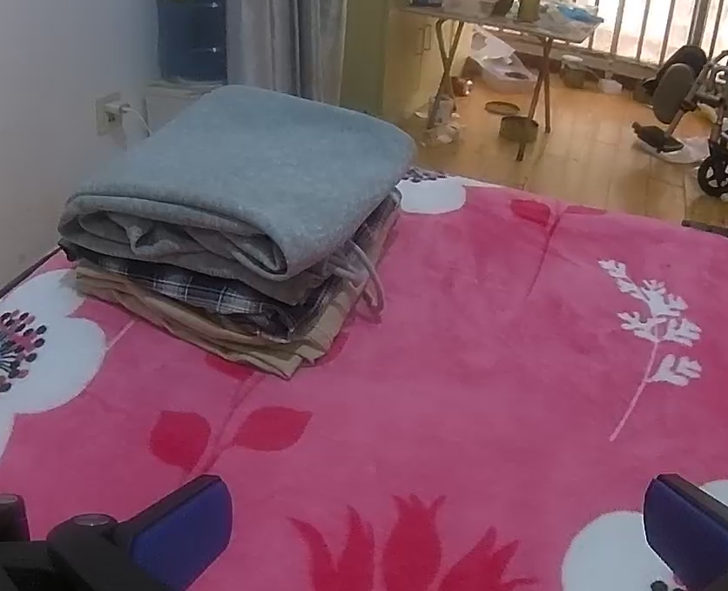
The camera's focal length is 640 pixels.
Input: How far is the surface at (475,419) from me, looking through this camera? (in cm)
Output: about 43.6 centimetres
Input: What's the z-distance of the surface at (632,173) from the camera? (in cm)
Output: about 200.3 centimetres
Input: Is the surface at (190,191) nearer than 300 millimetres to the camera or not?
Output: nope
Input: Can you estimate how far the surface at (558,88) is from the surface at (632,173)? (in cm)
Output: about 87.3 centimetres
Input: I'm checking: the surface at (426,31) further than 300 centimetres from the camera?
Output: nope
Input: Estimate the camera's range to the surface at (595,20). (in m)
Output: about 1.958 metres
